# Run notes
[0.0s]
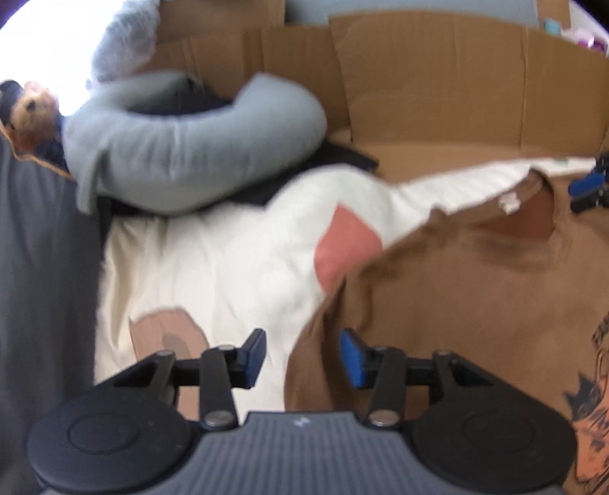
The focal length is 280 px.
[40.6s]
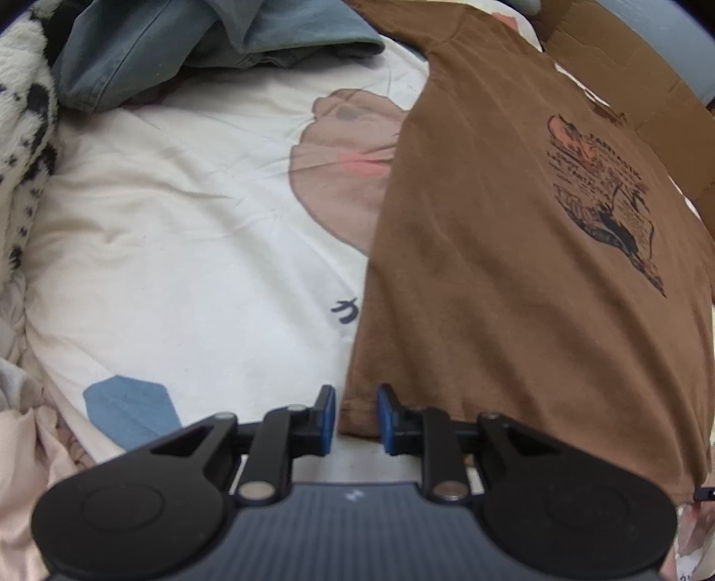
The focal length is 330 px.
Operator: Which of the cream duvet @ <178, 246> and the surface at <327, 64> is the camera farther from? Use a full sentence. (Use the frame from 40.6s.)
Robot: Of the pair the cream duvet @ <178, 246> and the surface at <327, 64>, the one farther out is the surface at <327, 64>.
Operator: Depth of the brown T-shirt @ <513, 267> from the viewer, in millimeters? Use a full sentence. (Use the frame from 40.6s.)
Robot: The brown T-shirt @ <513, 267> sits 202 mm from the camera.
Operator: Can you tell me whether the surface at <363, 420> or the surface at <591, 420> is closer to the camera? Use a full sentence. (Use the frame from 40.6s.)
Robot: From the camera's viewpoint, the closer of the surface at <363, 420> and the surface at <591, 420> is the surface at <363, 420>.
